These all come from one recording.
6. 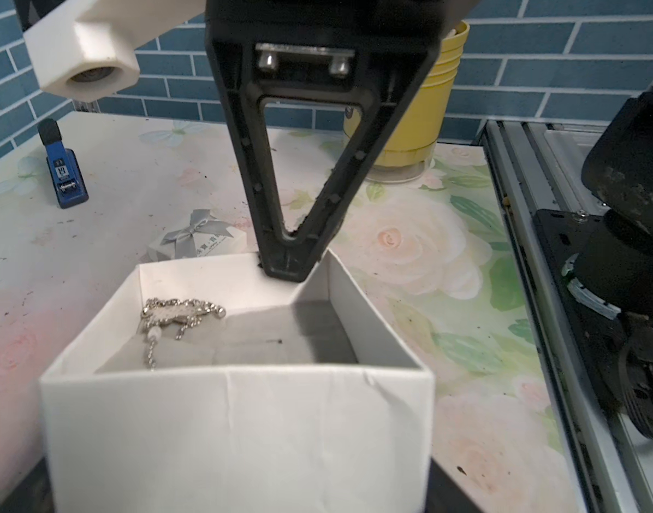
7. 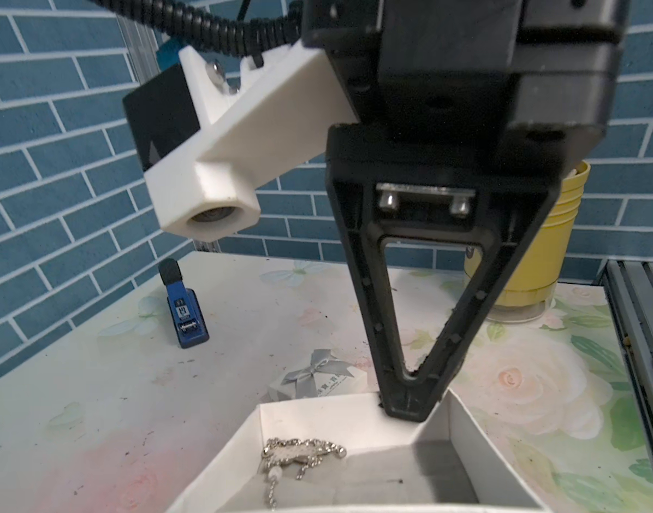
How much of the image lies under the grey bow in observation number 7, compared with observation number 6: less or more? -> less
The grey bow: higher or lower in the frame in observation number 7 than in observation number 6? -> lower
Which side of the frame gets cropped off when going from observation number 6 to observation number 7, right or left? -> right
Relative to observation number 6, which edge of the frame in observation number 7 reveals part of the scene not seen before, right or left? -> left
